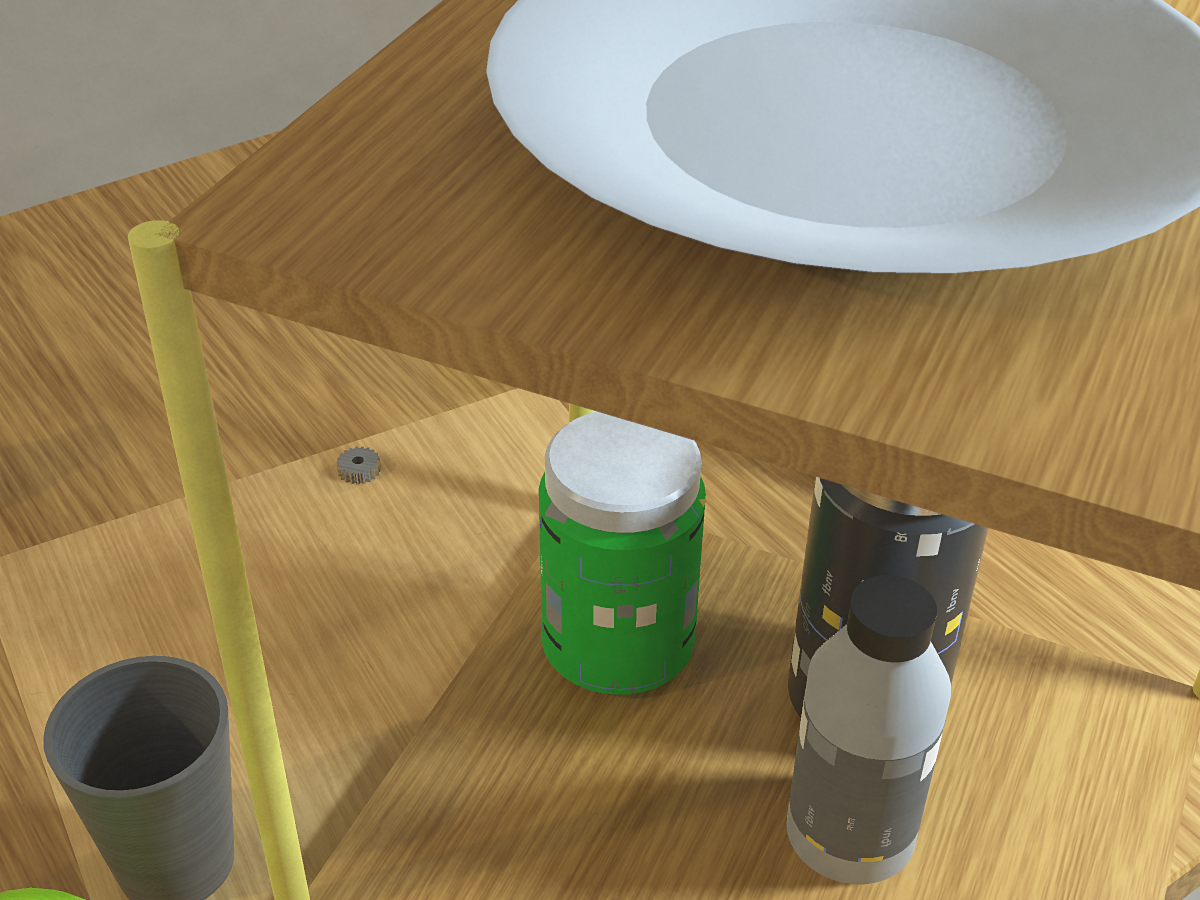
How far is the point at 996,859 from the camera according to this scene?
0.62m

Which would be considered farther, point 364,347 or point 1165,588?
point 364,347

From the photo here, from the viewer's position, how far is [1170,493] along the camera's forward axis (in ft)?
1.08

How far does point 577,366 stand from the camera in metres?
0.37

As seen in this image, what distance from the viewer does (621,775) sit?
65.2cm

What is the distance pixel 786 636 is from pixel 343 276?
37.9 cm

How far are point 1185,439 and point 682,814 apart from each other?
0.34 m

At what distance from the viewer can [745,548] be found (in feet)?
2.48

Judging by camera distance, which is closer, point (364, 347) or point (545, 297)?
point (545, 297)

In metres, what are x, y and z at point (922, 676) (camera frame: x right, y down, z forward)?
(0.114, 0.080, 0.552)

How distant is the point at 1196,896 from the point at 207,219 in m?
1.58

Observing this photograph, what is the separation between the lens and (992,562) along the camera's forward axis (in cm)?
77.2

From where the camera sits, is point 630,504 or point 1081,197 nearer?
point 1081,197

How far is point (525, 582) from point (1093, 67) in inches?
14.79

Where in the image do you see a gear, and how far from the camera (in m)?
(358, 465), 0.811 m

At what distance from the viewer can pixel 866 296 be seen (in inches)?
15.12

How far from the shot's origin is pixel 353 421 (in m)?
0.85

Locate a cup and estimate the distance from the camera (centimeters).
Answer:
(141, 747), 62.4 centimeters

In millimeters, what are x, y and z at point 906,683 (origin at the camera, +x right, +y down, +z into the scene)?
(108, 82, 550)
